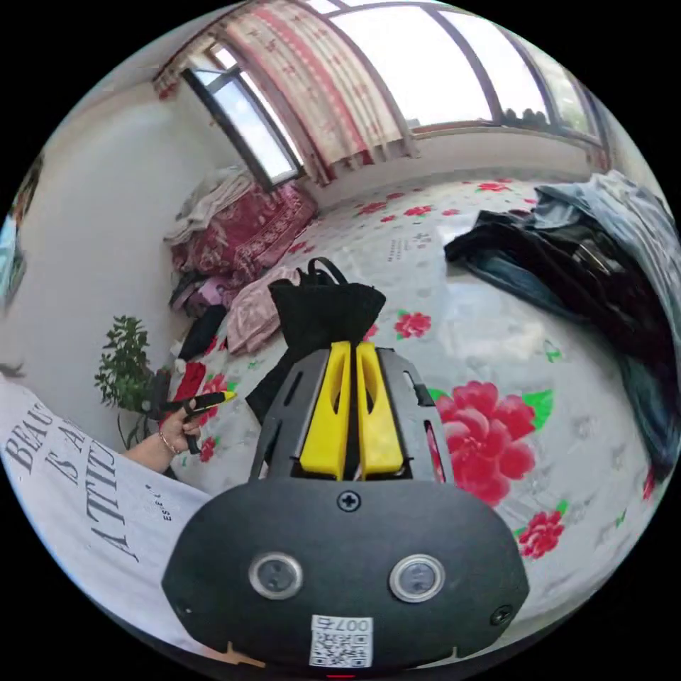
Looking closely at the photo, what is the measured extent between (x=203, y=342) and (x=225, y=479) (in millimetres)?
727

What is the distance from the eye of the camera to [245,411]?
1.646ft

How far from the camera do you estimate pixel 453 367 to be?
0.333 meters

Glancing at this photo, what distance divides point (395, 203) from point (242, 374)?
122.4 cm

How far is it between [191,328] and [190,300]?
0.576 feet

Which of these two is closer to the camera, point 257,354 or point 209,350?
point 257,354

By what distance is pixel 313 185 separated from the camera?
131.5 cm

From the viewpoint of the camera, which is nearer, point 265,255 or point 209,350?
point 209,350

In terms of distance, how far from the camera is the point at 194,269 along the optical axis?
3.142 ft

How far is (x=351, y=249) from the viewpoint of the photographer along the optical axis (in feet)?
2.686

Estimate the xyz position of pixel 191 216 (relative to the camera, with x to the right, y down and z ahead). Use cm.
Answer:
(-83.8, -73.2, 77.5)

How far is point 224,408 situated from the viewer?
21.67 inches

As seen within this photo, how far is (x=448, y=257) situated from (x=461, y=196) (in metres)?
0.723

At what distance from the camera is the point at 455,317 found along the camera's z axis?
0.395 m

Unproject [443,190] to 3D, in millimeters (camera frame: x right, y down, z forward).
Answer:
(612, -945, 887)

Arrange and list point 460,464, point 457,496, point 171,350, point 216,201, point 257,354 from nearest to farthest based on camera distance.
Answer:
point 457,496 → point 460,464 → point 257,354 → point 216,201 → point 171,350

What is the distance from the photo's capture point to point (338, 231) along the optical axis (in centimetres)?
103.4

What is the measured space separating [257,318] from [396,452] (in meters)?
0.653

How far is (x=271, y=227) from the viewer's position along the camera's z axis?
1175 mm

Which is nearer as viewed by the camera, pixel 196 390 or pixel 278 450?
pixel 278 450

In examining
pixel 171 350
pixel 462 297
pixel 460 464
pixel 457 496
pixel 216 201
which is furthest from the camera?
pixel 171 350

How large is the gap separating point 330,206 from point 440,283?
145.9 cm

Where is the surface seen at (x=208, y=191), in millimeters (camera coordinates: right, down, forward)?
(-872, -1027, 891)
